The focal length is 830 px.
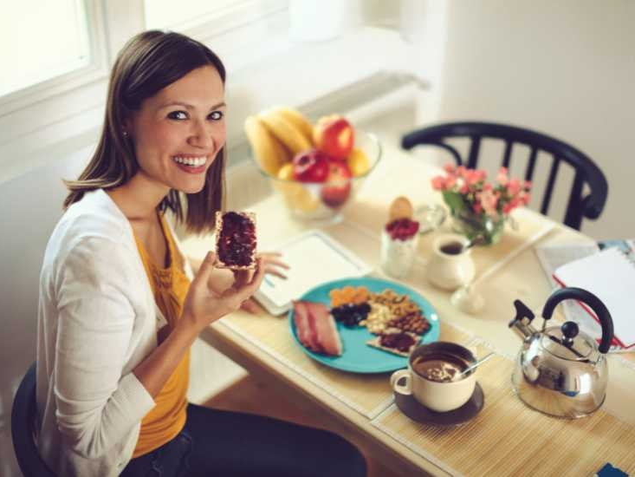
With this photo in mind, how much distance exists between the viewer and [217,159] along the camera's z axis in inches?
64.0

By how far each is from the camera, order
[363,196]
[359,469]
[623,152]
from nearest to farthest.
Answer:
[359,469] → [363,196] → [623,152]

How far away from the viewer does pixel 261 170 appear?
1982mm

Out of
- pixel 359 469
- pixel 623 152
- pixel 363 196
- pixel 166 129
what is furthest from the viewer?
pixel 623 152

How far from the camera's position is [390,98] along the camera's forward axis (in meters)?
2.64

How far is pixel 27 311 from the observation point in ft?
6.16

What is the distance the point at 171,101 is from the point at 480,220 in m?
0.80

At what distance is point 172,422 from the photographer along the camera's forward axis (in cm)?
162

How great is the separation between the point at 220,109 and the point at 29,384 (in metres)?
0.60

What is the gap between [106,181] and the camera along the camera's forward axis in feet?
4.76

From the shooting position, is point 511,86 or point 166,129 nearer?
point 166,129

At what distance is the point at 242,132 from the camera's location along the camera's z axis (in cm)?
221

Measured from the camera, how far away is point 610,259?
1.80m

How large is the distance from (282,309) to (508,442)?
0.54m

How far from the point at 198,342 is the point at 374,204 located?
67 centimetres

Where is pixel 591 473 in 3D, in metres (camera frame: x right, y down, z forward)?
(0.45, 0.39, 1.38)

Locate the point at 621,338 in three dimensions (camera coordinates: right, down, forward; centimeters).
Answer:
(60, 20, 163)

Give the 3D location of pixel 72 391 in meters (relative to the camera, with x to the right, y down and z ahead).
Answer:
(-0.39, 0.24, 1.32)

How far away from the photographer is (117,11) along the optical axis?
1.82m

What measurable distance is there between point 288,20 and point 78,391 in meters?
1.32

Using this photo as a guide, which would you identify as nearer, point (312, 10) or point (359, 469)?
point (359, 469)

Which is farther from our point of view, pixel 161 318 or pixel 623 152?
pixel 623 152

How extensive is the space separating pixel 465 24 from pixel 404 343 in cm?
144
